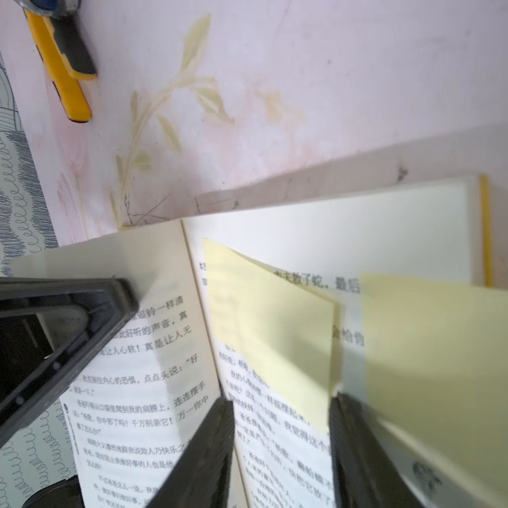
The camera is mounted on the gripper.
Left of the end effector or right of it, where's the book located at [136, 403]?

Left, I think.

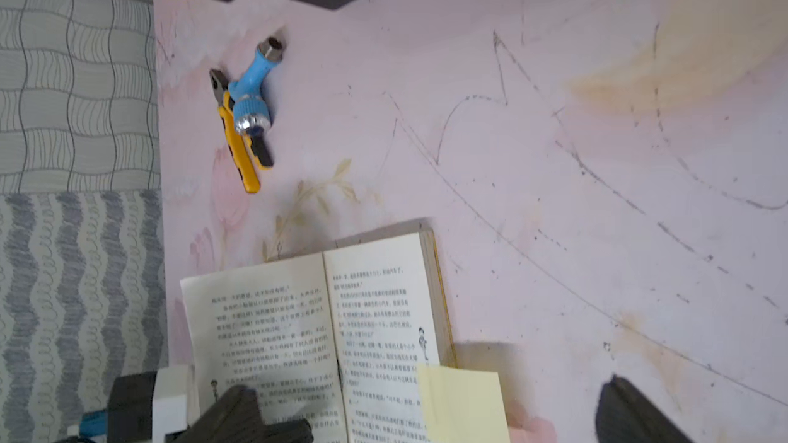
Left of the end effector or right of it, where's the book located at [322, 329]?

Left, I think.

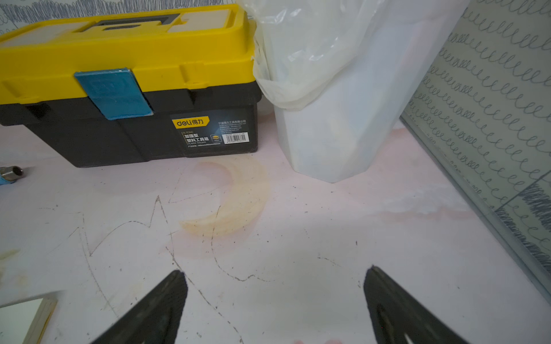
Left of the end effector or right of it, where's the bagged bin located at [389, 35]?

Right, I think.

